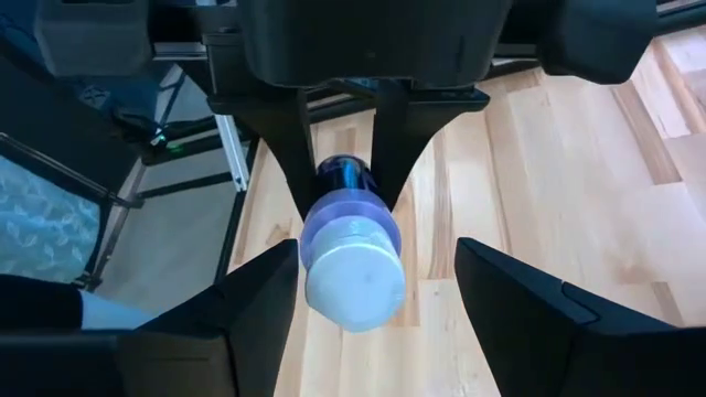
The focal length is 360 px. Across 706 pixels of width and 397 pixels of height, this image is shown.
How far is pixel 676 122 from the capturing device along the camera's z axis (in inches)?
14.62

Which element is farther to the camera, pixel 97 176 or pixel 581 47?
pixel 97 176

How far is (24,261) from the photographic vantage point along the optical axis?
1.65 meters

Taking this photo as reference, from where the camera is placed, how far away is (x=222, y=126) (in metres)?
0.57

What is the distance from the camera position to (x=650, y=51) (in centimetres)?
42.4

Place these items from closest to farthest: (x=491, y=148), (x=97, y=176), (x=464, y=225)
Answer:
(x=464, y=225) < (x=491, y=148) < (x=97, y=176)

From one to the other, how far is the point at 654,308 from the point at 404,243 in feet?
0.77

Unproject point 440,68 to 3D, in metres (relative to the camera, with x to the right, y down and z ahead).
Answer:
(0.017, -0.024, 0.068)

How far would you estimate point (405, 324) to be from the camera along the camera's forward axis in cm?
37.7

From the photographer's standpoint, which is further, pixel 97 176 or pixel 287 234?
pixel 97 176

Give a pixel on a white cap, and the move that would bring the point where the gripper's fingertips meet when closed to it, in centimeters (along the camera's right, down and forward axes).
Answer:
(353, 289), offset (-1.0, 0.7, -1.2)

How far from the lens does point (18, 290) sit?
62.7 centimetres

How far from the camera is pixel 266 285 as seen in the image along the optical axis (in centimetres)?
7.7

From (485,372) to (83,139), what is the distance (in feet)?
7.90

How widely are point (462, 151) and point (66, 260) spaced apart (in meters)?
2.13

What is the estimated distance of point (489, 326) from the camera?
0.283ft

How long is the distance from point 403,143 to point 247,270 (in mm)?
79

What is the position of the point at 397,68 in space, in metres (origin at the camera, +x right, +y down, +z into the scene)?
(0.009, -0.024, 0.068)
